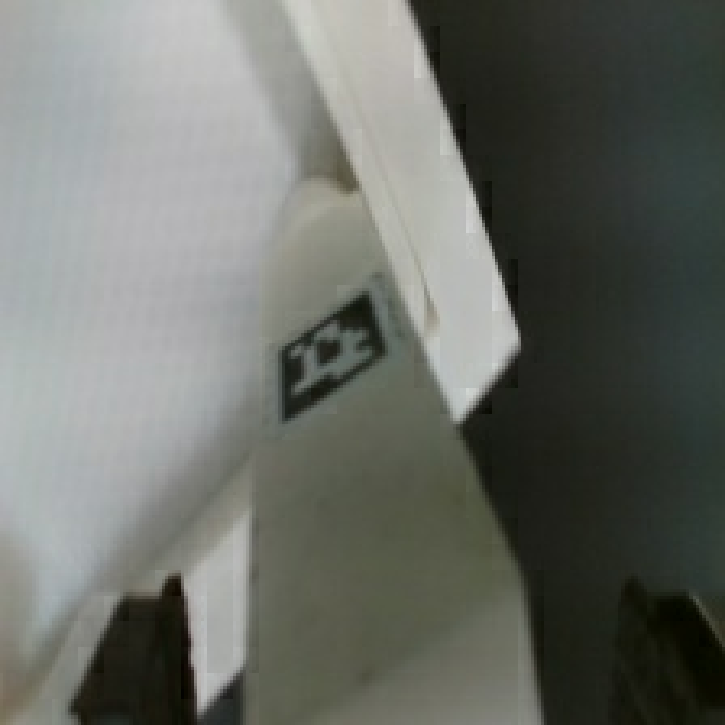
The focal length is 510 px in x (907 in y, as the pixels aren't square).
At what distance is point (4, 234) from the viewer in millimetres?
162

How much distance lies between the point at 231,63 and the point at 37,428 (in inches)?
3.83

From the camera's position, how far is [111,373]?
175mm

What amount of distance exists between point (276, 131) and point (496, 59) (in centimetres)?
7.7

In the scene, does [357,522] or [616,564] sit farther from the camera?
[616,564]

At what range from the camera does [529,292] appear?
7.73 inches

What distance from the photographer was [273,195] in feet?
0.56

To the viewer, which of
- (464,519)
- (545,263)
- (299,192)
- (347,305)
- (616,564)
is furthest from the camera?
(616,564)

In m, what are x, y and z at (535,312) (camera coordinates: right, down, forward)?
(0.065, -0.010, 0.198)

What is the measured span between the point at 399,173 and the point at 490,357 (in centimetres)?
4.7

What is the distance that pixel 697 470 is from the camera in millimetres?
225

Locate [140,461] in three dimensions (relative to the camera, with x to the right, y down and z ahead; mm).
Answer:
(-81, 21, 183)

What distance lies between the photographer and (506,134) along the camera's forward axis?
0.18 meters

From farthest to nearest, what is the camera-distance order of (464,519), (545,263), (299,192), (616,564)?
1. (616,564)
2. (545,263)
3. (299,192)
4. (464,519)

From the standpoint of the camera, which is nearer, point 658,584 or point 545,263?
point 545,263

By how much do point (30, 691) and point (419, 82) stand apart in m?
0.18

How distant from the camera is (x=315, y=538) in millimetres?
68

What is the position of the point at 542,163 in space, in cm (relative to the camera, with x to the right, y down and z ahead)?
(6.4, -4.0, 18.7)

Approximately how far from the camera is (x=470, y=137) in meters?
0.18

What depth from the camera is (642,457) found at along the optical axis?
219 mm

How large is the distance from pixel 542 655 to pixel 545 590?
0.02m

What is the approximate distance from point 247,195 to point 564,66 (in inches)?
4.47

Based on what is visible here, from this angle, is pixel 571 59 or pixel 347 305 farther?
pixel 571 59
